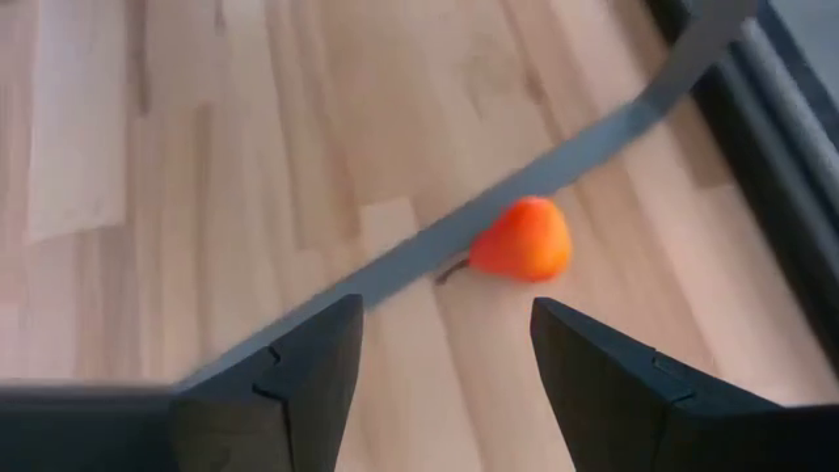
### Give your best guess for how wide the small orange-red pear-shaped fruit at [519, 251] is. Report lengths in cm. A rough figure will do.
3 cm or so.

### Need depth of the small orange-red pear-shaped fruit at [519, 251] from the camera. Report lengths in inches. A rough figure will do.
6 in from the camera.

